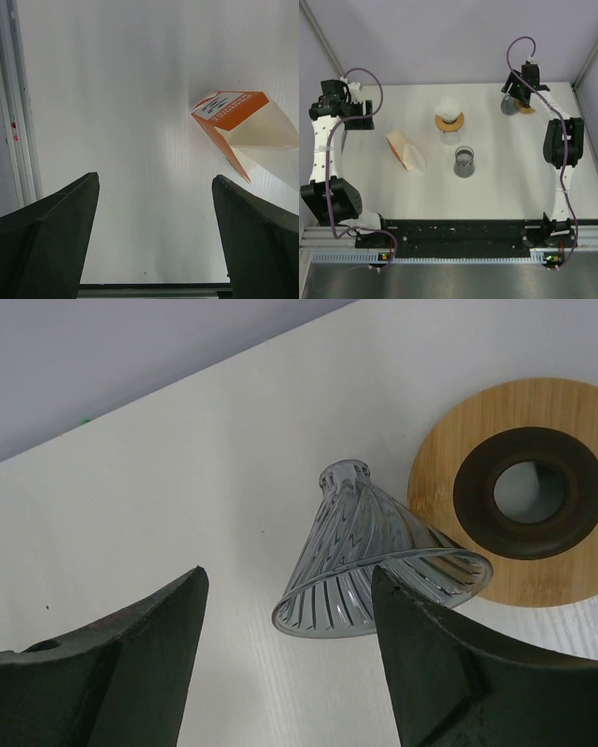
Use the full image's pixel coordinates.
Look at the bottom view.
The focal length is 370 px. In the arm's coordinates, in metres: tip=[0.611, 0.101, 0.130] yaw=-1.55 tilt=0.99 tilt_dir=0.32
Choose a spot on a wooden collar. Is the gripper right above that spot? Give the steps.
Wooden collar: pixel (510, 490)
Going straight down, the gripper lands at: (300, 573)
Error right in the image ~ 0.091 m
Error up in the image ~ 0.043 m
Image right, in the arm's axes = (cos(yaw), sin(yaw)) = (cos(-1.55), sin(-1.55)) = (0.021, -1.000)
Image up, in the arm's axes = (-sin(yaw), cos(yaw)) = (1.000, 0.021)
Move = error right * image right + error up * image up = 0.091 * (0.021, -1.000) + 0.043 * (1.000, 0.021) = (0.045, -0.090) m
Goal = tip + move = (0.611, 0.101) + (0.045, -0.090) = (0.656, 0.011) m
Length of the move = sqrt(0.045**2 + (-0.090)**2) = 0.101 m
Lined up (within 0.02 m)? 0.101 >= 0.02, so no
